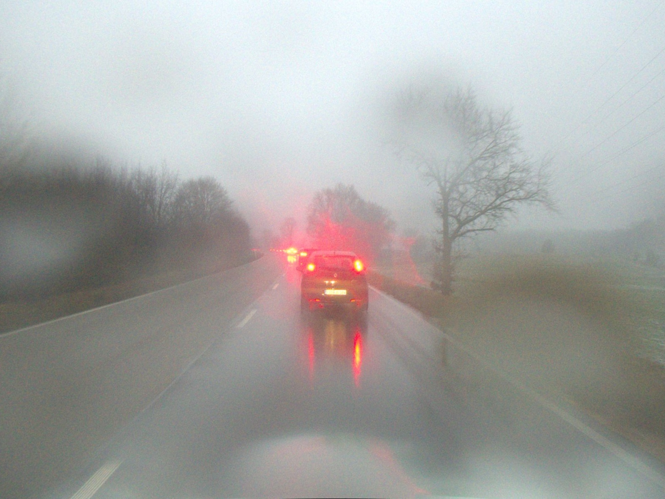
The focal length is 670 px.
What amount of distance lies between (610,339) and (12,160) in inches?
1105

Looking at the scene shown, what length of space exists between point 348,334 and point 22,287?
12.9m

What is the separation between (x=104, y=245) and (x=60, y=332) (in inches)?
954

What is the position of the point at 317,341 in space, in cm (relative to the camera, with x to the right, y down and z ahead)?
(-34, 201, 1540)

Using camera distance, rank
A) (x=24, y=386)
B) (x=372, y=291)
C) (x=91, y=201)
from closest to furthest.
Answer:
(x=24, y=386) → (x=372, y=291) → (x=91, y=201)

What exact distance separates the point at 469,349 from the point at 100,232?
98.0 ft

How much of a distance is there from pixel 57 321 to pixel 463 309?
9.02 meters

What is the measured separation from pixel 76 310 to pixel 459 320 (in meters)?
9.15

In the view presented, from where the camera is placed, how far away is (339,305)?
1544 cm

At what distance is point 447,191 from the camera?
3155 centimetres

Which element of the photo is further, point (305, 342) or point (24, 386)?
point (305, 342)

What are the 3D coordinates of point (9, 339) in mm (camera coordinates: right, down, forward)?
(-5541, 1470, 11522)

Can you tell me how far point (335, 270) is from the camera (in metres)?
15.6

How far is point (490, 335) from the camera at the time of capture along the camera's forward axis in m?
11.7

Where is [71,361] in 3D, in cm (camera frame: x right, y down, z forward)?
(-347, 142, 894)

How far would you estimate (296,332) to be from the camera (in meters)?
15.4

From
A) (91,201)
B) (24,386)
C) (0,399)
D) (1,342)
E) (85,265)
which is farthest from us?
(91,201)

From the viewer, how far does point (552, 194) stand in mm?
31195

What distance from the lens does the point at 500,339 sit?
36.9 feet

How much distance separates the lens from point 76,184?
125 ft

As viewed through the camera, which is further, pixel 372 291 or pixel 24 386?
pixel 372 291

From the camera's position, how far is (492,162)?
29.6m

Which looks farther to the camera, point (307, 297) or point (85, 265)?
point (85, 265)
